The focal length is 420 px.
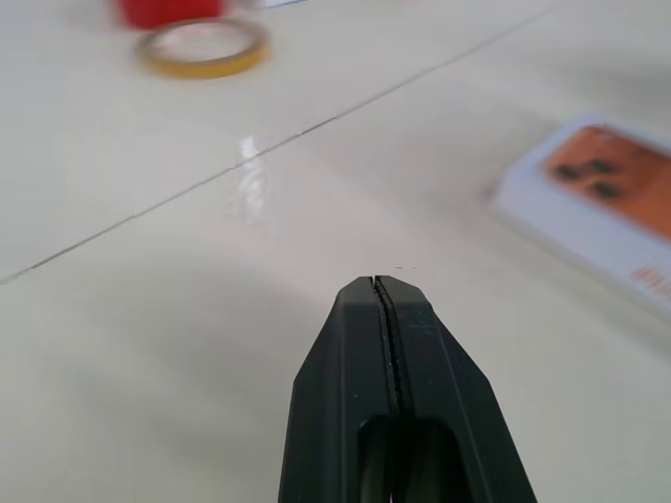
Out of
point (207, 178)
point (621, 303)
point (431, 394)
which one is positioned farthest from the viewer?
point (207, 178)

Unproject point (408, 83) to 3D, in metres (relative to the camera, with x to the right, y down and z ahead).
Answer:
(0.058, -0.135, 0.328)

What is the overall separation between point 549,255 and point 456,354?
0.169 meters

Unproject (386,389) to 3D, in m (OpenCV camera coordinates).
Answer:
(0.007, 0.020, 0.060)

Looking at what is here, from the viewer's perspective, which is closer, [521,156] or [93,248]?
[93,248]

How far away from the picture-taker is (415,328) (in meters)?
0.070

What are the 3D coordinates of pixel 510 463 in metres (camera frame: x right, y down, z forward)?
(0.024, 0.029, 0.055)

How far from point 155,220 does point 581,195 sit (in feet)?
0.723

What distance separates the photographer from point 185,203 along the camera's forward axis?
0.761 ft

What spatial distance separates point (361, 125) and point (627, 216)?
16.7 centimetres

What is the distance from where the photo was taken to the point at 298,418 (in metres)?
0.060

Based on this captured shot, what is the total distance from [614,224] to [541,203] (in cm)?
3.5

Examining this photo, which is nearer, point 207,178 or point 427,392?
point 427,392

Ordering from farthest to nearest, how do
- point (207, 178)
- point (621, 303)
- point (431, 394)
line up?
point (207, 178) > point (621, 303) > point (431, 394)

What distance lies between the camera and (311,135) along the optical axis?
0.907 ft

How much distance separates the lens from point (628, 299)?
19.3 centimetres

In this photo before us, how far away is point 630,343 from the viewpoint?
17.6 cm

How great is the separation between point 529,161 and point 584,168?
0.028m

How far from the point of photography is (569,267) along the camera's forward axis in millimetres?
204

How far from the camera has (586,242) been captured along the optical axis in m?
0.205

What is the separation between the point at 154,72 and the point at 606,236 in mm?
340

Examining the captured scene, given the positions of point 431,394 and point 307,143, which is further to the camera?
point 307,143

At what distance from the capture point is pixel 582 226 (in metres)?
0.204
